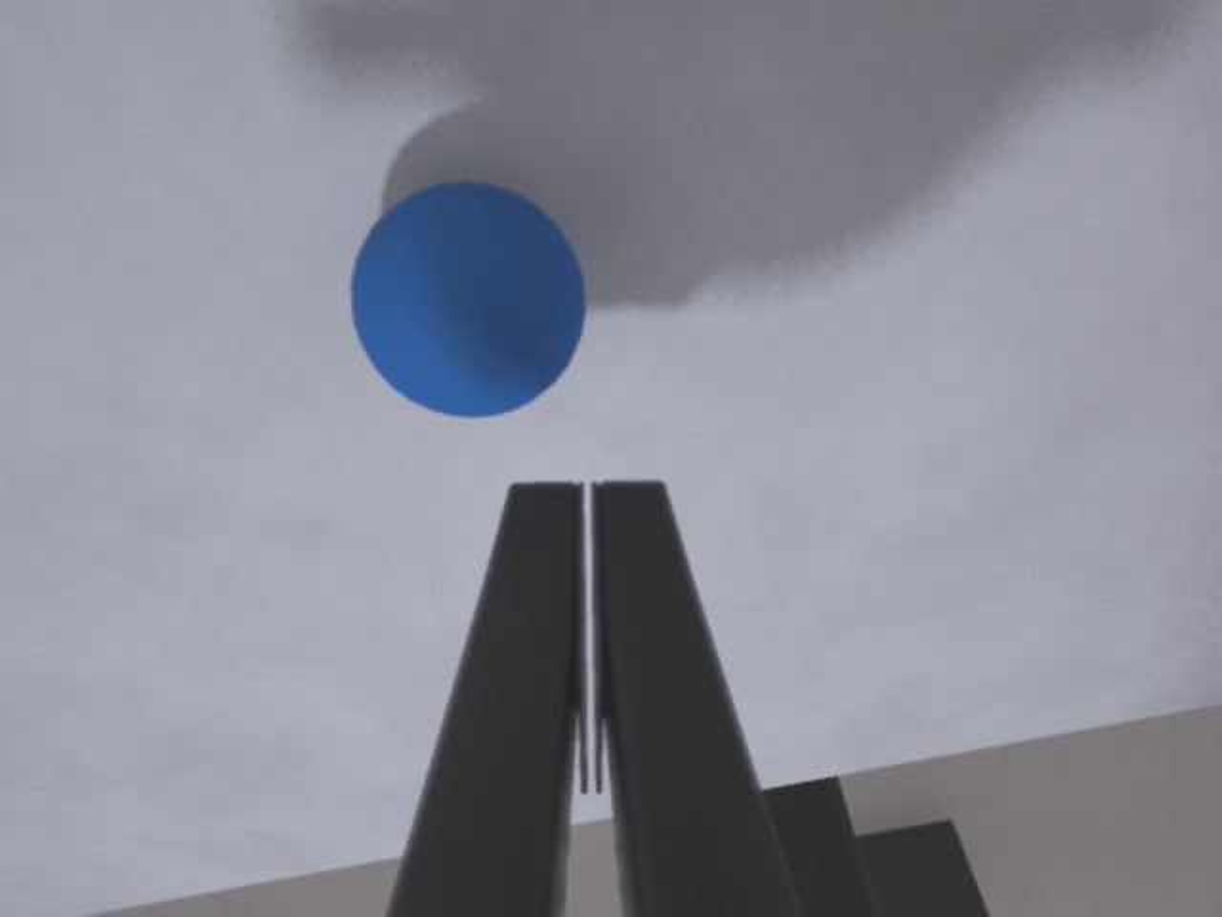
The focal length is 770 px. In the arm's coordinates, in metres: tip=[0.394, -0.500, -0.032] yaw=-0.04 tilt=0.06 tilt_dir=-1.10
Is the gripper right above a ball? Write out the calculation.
Ball: pixel (468, 298)
Going straight down, the gripper lands at: (576, 326)
Offset right in the picture ≈ -0.016 m
Offset up in the picture ≈ 0.027 m
Picture right, in the arm's axes = (cos(yaw), sin(yaw)) = (cos(-0.04), sin(-0.04)) = (0.999, -0.040)
Picture up, in the arm's axes = (-sin(yaw), cos(yaw)) = (0.040, 0.999)
Move = offset right × picture right + offset up × picture up = -0.016 × (0.999, -0.040) + 0.027 × (0.040, 0.999) = (-0.015, 0.028) m
Target = tip + move = (0.394, -0.500) + (-0.015, 0.028) = (0.379, -0.472) m
Distance to move = √((-0.015)² + 0.028²) = 0.032 m
Lined up (within 0.02 m)? 0.032 ≥ 0.02, so no
